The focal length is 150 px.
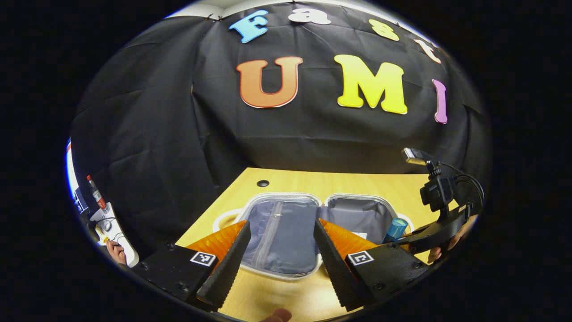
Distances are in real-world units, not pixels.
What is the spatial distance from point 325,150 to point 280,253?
20.29 inches

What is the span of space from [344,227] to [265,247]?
9.07 inches

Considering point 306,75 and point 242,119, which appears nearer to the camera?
point 306,75

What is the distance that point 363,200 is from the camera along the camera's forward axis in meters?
0.387

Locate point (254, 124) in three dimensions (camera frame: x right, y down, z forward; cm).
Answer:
(-14.2, -20.5, 64.1)

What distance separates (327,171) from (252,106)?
50.2cm

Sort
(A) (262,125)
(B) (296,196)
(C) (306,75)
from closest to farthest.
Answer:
(B) (296,196), (C) (306,75), (A) (262,125)

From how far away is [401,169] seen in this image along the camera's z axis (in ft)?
1.894

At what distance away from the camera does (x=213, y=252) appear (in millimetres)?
75

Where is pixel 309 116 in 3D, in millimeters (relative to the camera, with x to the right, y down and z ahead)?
(109, -230, 581)

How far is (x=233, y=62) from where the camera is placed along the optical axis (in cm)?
52.0

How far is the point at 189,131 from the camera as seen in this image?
0.628 meters

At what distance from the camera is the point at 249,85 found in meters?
0.566

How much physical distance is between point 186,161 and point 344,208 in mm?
786

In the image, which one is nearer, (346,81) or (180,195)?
(346,81)

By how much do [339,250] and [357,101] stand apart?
2.019ft

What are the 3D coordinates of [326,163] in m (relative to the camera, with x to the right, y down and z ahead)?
(0.201, -0.002, 0.659)

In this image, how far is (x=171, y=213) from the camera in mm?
617

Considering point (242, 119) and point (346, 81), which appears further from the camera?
point (242, 119)

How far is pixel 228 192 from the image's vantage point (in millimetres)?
543

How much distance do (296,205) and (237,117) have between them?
1.738 feet

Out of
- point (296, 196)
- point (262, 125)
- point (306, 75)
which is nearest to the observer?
point (296, 196)

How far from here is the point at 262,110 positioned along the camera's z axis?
0.609 meters
